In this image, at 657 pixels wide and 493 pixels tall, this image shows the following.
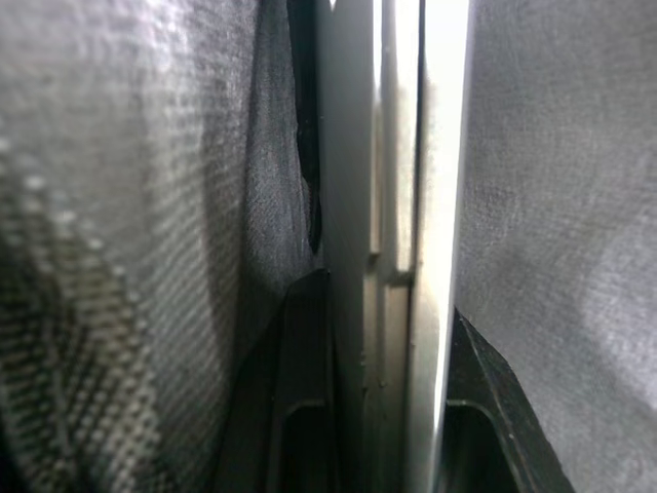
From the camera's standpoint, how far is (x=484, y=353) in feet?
0.220

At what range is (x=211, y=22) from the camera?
0.060 metres

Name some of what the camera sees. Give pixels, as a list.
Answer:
- silver laptop [359,154]

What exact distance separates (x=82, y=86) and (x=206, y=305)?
0.034 metres

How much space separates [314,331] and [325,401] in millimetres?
13

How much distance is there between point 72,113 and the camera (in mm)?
45

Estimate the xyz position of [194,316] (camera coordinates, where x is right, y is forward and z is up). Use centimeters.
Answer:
(-2.0, 6.1, -1.1)

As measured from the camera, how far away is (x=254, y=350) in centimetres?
6.7

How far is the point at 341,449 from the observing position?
0.212ft

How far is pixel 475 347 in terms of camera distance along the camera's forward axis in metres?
0.068

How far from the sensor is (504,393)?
61mm

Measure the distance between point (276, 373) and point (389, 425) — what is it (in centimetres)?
1.9

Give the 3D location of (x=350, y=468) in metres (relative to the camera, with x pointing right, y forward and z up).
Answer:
(0.004, 0.062, -0.035)

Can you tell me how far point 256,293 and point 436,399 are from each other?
46 mm

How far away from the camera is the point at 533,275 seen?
86 mm
